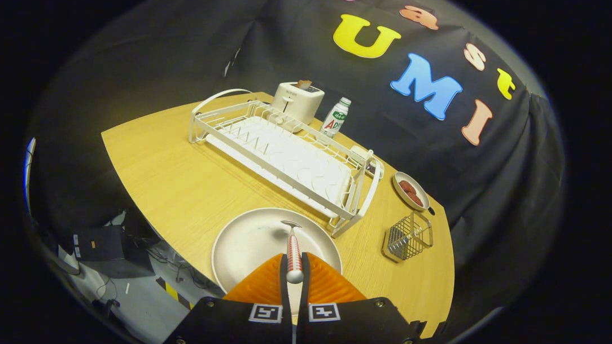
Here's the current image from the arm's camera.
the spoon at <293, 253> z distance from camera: 13.3 centimetres
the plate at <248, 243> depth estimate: 23.1 centimetres
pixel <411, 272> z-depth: 30.8 centimetres
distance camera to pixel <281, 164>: 39.4 centimetres
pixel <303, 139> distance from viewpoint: 56.2 centimetres
